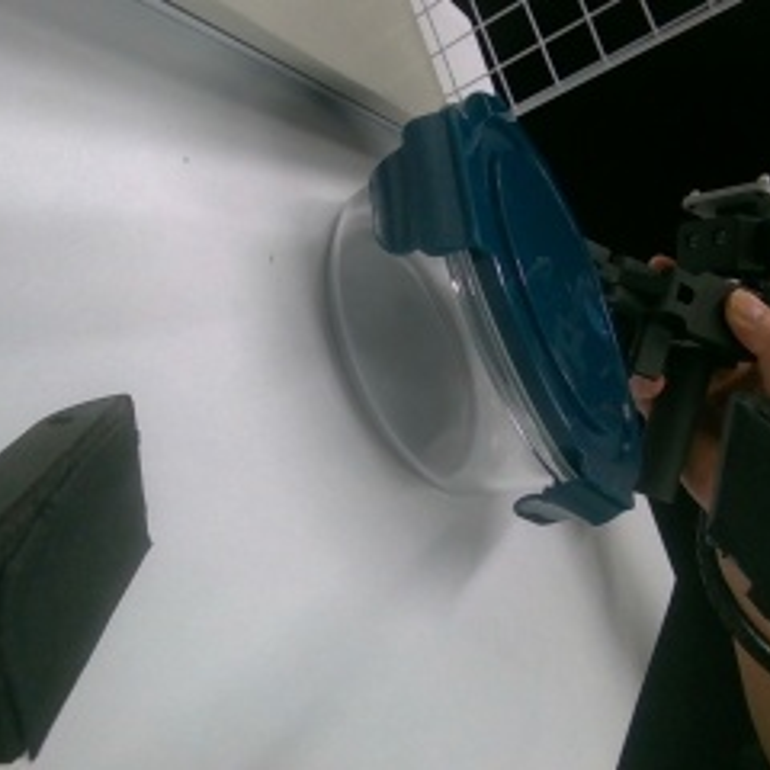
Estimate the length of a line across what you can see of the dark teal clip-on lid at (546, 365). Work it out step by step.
Actual size: about 14.1 cm
Endpoints: (420, 119), (621, 510)
Size in the image = sqrt((621 - 420)^2 + (510 - 119)^2) = 440 px
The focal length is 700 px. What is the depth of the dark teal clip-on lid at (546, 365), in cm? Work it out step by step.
Distance = focal length * actual size / size in the image = 700 * 14.1 / 440 = 22.4 cm
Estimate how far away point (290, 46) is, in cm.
24.9
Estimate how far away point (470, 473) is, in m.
0.23
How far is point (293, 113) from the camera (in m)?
0.26
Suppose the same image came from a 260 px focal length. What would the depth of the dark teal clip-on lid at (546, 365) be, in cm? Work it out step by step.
Distance = focal length * actual size / size in the image = 260 * 14.1 / 440 = 8.3 cm
